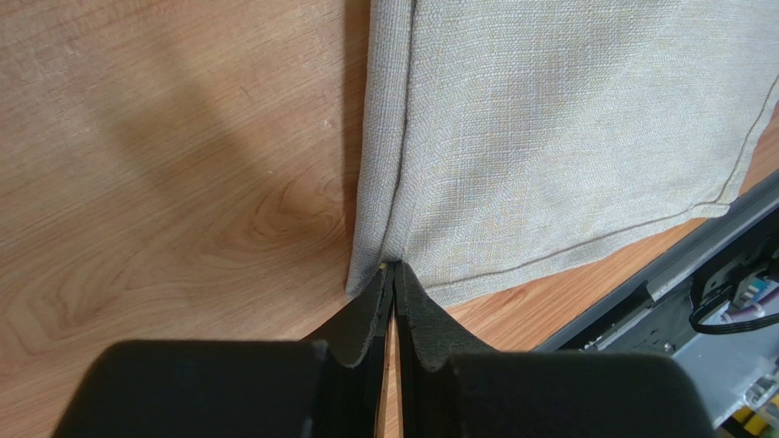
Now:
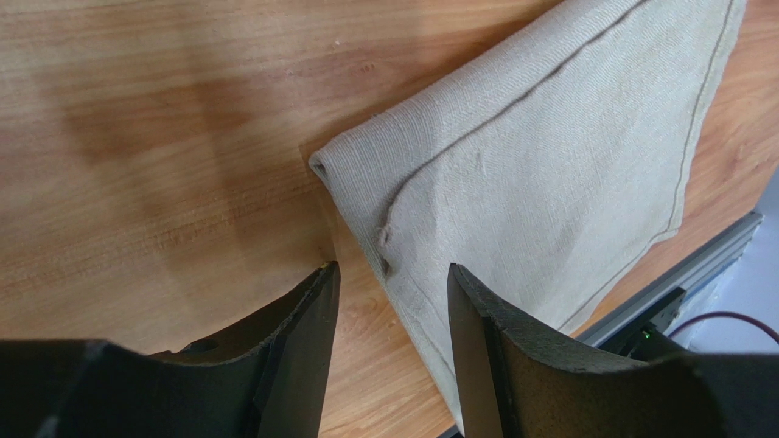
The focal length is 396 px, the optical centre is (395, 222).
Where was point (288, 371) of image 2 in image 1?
on the gripper
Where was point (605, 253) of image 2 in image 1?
[726, 97]
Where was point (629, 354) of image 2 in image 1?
[778, 251]
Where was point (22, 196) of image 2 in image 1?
out of view
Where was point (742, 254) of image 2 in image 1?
out of view
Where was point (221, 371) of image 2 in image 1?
on the gripper
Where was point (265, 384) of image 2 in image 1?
on the gripper
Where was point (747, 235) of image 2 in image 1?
out of view
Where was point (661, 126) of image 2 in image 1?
out of view
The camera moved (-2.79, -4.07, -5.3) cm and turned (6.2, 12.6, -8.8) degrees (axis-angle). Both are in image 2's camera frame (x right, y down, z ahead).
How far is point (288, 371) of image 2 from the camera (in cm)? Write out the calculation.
Match in image 1: it moves with the camera, so can't triangulate
Estimated depth ~ 7.7 cm
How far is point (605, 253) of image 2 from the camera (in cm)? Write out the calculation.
Match in image 1: (726, 97)
Lens distortion: small
Corrected for the turn = (726, 97) rotated by (-6.2, -12.6, 8.8) degrees = (604, 194)
Parallax in y = 194 - 253 = -59 px
Pixels from centre = 194 - 222 = -28 px
Depth = (focal length * move down - pixels from centre * move ahead) / parallax = (396 * (-4.07) - (-28) * (-5.3)) / (-59) = (-1611.72 - 148.4) / (-59) = -1760.12 / (-59) = 29.8 cm
